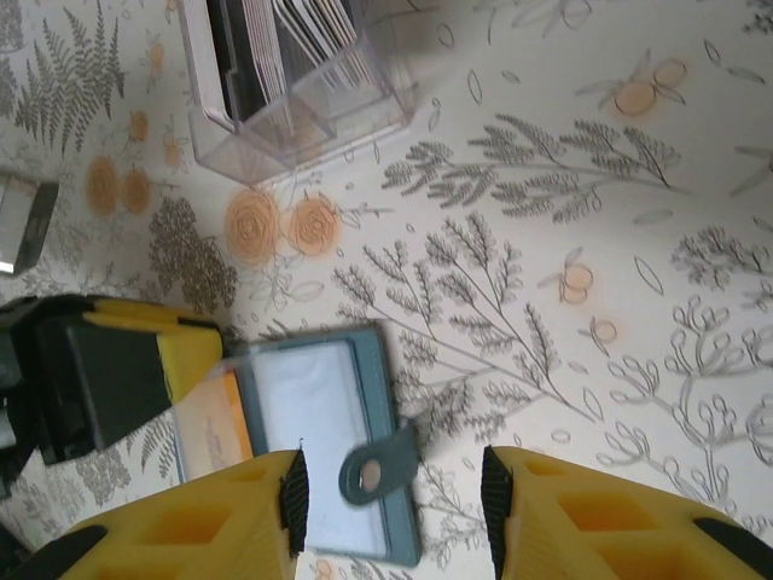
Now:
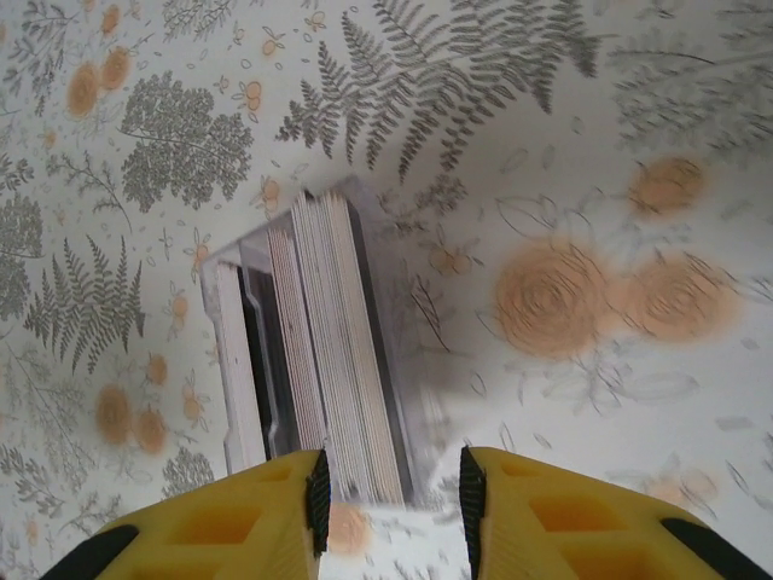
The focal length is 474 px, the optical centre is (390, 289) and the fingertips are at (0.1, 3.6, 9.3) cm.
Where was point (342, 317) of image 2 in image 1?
out of view
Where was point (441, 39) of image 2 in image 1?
out of view
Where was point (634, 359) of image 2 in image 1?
out of view
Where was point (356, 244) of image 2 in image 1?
out of view
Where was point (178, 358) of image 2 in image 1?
[157, 109]
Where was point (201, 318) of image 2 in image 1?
[177, 60]
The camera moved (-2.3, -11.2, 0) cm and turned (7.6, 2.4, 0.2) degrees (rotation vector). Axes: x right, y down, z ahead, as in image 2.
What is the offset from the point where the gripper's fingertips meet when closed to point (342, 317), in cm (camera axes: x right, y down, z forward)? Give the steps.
Match in image 1: out of view, so can't triangulate
Depth by eye ≈ 12.9 cm
Right of the camera = (x − centre x) × depth / focal length = (342 − 390) × 12.9 / 474 = -1.3 cm
Down from the camera = (y − centre y) × depth / focal length = (317 − 289) × 12.9 / 474 = 0.8 cm
Offset = (right, down, depth) − fingertips = (-1.3, 0.8, 12.9) − (0.1, 3.6, 9.3) = (-1.4, -2.8, 3.6) cm
Would closing now pinch that exact spot? no
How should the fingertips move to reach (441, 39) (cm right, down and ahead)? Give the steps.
Match in image 1: out of view, so can't triangulate
Depth by eye ≈ 20.7 cm
Right of the camera ≈ 2.3 cm
Down from the camera ≈ -11.1 cm
Offset = (right, down, depth) − fingertips = (2.3, -11.1, 20.7) − (0.1, 3.6, 9.3) = (2.2, -14.7, 11.4) cm
Would closing now pinch that exact spot? no
